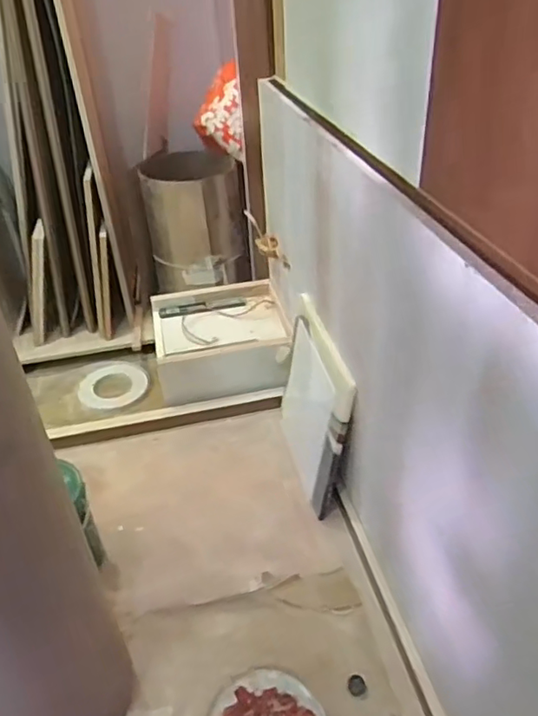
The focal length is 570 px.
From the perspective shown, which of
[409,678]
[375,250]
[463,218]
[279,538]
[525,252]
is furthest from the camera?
[279,538]

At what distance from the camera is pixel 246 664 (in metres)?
0.971

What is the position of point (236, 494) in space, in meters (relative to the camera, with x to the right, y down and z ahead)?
(-0.074, 0.310, 1.294)

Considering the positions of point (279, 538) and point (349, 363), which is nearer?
point (349, 363)

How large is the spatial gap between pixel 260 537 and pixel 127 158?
1886mm

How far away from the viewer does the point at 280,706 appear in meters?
0.733

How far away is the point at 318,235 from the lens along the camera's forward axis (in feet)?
3.579

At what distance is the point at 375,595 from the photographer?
1.070 m

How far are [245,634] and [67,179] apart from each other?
5.330ft

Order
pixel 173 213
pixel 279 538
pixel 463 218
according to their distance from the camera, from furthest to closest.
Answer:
pixel 173 213, pixel 279 538, pixel 463 218

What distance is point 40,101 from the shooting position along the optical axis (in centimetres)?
183.9

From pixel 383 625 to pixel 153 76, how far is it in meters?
2.101

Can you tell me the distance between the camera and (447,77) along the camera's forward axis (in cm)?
61.1

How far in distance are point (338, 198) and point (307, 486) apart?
667mm

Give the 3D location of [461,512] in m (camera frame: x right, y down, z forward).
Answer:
(0.231, 0.186, 0.684)

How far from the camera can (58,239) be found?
6.936 feet

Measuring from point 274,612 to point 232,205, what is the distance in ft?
5.111

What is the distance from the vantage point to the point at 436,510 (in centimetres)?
75.5

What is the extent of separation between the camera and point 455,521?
703mm

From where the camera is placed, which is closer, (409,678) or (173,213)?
(409,678)

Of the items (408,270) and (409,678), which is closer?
(408,270)

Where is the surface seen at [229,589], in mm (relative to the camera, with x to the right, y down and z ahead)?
(-77, 451, 1106)

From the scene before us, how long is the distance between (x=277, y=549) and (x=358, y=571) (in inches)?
6.65
